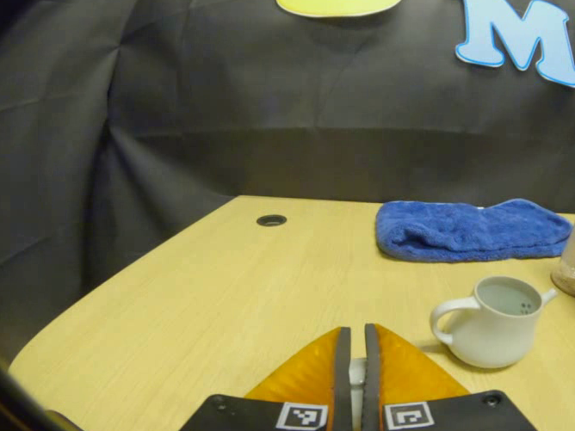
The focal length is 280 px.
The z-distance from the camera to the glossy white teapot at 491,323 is 0.151m.
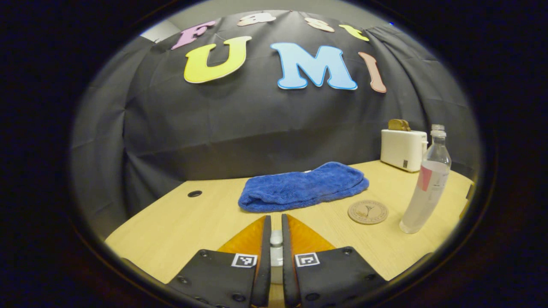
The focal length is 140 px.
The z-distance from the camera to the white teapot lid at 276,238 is 0.091m.
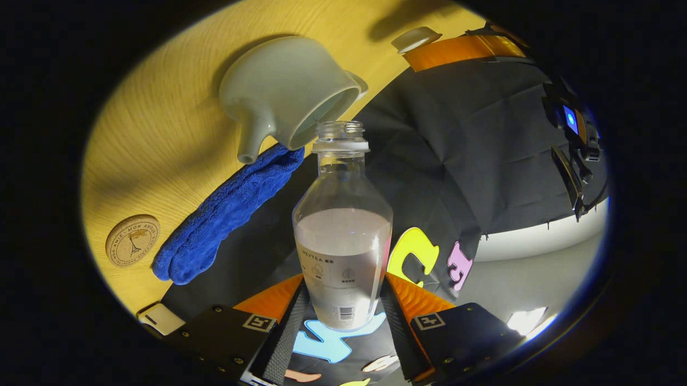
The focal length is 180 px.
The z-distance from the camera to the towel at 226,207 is 0.242m.
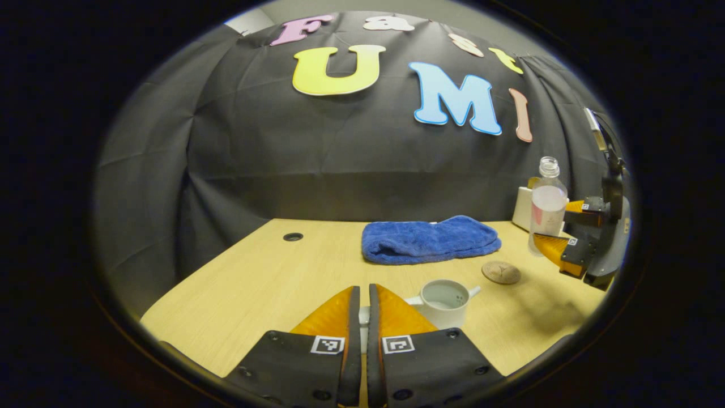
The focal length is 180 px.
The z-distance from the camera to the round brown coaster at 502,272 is 0.281m.
